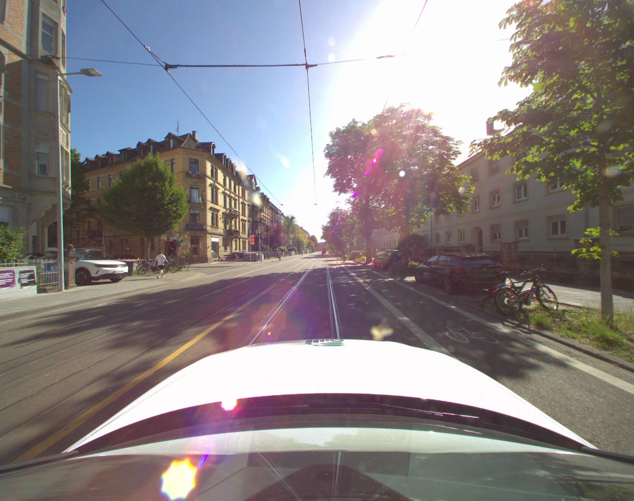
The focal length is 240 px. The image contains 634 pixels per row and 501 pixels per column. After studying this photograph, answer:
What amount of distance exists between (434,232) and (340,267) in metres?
19.4

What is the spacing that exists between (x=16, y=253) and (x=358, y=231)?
24022 millimetres

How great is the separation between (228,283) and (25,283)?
6.70 metres

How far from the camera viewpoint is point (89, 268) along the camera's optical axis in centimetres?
1133

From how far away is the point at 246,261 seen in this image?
36530 millimetres

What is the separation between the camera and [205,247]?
33.5 meters

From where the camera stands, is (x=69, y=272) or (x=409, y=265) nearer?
(x=69, y=272)

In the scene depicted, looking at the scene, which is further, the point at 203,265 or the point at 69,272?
the point at 203,265

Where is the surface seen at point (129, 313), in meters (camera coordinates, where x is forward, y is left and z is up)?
(6.12, 4.97, -1.63)

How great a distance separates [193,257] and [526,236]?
36.6 m

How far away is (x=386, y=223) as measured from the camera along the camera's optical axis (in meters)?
15.5

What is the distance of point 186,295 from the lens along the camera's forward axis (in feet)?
28.2

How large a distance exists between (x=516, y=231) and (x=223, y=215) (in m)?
38.4

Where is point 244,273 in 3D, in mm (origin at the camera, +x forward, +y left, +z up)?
(16855, 5485, -1711)

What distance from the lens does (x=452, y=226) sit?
28.1 m

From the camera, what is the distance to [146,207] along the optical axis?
17.5m

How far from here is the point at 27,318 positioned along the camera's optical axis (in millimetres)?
6176

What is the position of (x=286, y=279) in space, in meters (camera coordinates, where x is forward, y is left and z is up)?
(12.50, 1.86, -1.57)

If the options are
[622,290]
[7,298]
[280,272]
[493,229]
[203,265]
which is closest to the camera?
[622,290]

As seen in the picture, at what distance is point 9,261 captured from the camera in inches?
396

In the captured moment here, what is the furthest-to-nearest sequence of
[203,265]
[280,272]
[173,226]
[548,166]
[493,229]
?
[203,265]
[493,229]
[173,226]
[280,272]
[548,166]

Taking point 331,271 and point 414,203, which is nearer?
point 414,203

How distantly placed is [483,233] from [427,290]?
57.8 feet
